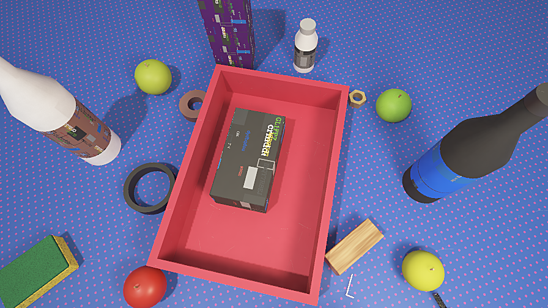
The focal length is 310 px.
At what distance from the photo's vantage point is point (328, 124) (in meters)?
0.632

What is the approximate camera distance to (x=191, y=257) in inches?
21.22

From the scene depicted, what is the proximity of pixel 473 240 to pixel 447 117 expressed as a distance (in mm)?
244

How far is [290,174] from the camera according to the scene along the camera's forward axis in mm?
593

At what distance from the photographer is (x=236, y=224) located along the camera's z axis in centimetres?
55.9

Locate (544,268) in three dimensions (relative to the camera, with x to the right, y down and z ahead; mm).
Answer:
(457, 194, 524)

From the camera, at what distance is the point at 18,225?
0.569 m

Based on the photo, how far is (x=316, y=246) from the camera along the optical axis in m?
0.485

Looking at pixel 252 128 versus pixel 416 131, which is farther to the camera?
pixel 416 131

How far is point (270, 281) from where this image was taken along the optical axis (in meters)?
0.522

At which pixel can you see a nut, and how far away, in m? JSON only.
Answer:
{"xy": [358, 95], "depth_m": 0.651}

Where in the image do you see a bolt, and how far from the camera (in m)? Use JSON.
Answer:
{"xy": [439, 300], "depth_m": 0.498}

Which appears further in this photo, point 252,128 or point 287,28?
point 287,28

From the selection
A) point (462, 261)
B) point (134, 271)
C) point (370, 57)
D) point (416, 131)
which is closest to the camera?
point (134, 271)

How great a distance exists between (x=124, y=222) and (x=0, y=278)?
197 millimetres

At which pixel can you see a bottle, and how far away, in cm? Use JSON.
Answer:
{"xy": [305, 46], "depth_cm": 60.8}

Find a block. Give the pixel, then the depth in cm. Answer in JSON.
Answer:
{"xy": [352, 247], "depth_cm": 50.8}

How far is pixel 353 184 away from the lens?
0.586 meters

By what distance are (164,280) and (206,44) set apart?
1.666ft

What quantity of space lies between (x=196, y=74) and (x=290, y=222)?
0.384 meters

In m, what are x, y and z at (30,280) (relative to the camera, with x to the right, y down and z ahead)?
(-0.393, 0.205, 0.501)
